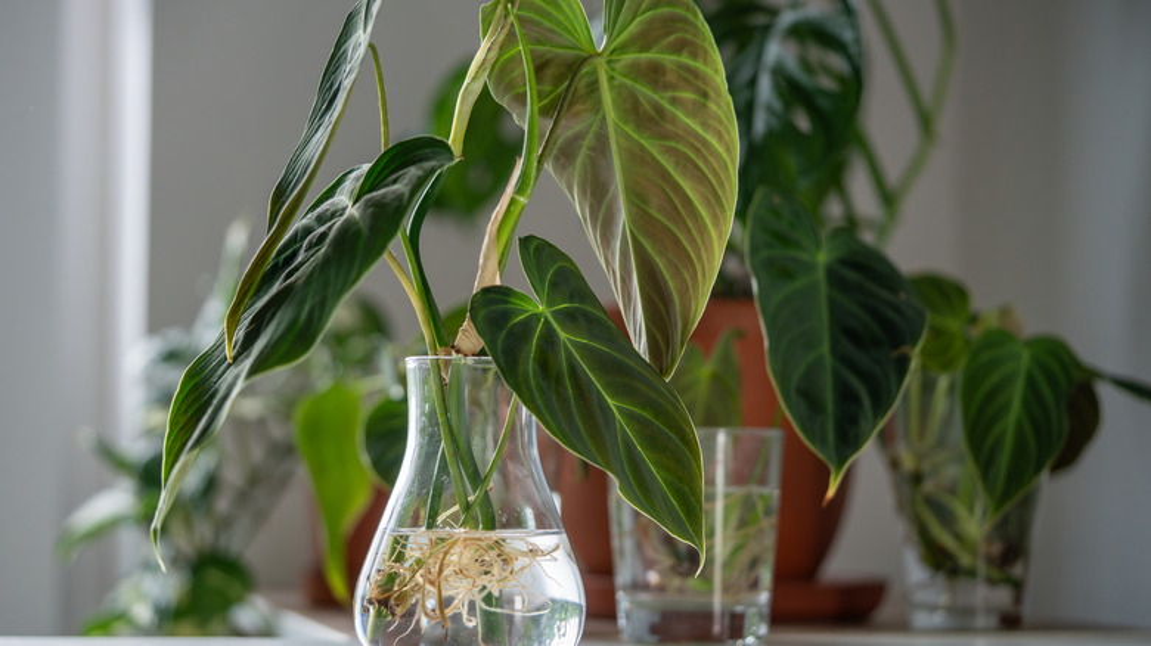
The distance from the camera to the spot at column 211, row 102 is 66 in.
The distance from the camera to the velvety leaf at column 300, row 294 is 28 in.
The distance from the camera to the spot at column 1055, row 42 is 56 in.
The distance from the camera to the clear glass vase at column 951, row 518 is 45 in.
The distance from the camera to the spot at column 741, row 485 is 40 in.
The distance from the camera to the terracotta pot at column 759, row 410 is 46 in.
